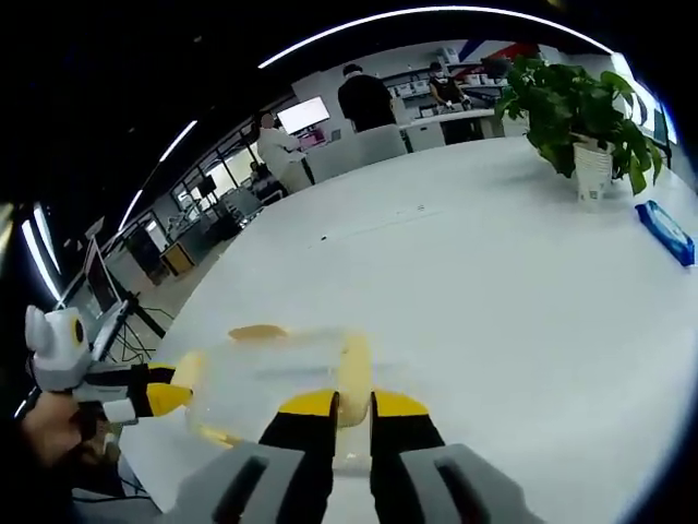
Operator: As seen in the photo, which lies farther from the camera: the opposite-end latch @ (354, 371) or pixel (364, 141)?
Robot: I think pixel (364, 141).
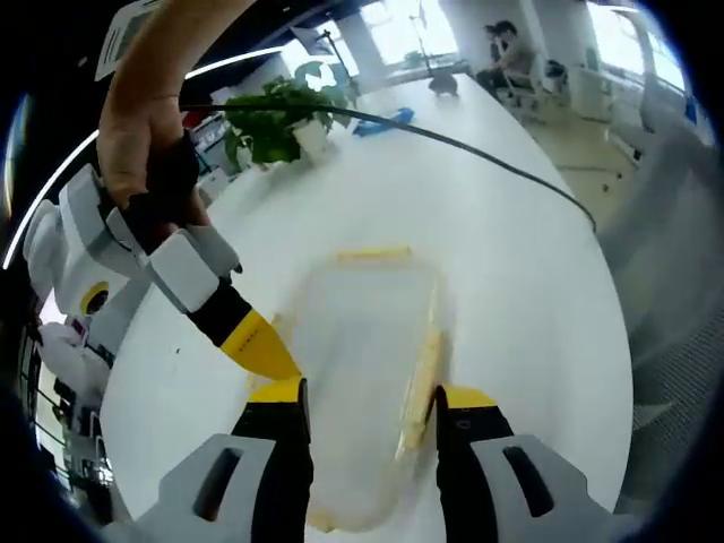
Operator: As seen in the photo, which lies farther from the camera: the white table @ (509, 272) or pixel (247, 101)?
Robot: I think pixel (247, 101).
